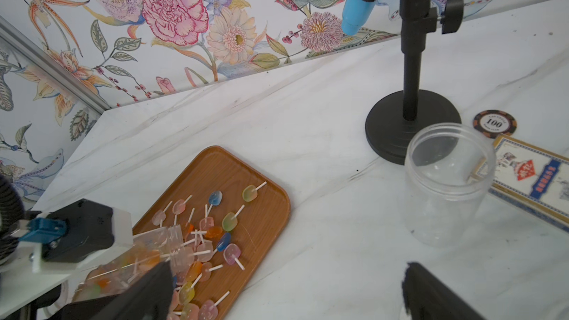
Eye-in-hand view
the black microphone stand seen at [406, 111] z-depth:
11.4 inches.
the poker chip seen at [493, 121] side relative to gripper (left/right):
Right.
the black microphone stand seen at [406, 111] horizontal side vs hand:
Right.
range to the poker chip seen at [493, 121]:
11.0 inches.
